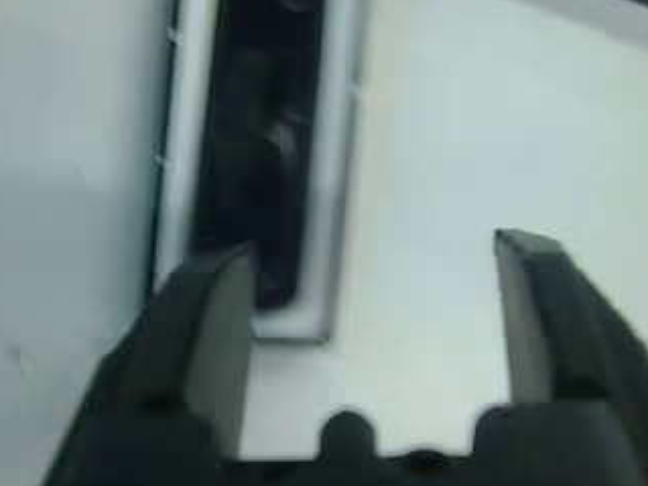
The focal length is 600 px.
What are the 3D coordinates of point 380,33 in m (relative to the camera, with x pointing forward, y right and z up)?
(0.179, 0.017, 0.061)

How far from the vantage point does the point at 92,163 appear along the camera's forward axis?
0.165 m

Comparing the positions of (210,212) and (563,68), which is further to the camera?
(563,68)

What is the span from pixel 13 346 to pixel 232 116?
0.082 m

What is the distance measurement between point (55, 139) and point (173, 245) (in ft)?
0.152

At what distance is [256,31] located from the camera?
0.498ft

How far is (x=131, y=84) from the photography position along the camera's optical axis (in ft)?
0.549

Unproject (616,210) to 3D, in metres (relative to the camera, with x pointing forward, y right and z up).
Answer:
(0.192, 0.096, 0.011)

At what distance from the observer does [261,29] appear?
0.152 m

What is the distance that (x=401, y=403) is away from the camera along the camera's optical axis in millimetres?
177

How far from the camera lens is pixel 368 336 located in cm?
17.6

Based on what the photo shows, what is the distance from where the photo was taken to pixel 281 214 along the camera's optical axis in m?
0.152

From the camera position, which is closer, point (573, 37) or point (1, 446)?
point (1, 446)

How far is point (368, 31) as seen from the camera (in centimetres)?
17.9

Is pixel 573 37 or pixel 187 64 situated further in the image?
pixel 573 37

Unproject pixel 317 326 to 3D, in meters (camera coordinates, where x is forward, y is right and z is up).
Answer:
(0.153, -0.001, -0.021)

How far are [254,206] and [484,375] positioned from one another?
8.9cm

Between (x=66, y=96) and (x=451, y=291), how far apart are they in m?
0.120

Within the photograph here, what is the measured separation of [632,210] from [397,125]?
0.085 m

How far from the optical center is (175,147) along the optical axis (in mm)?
148
